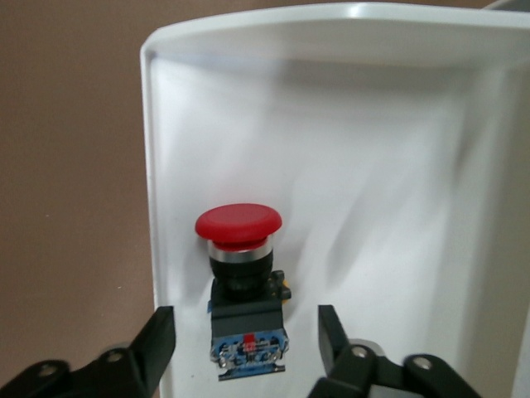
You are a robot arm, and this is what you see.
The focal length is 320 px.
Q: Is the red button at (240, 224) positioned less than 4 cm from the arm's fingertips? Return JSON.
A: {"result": false}
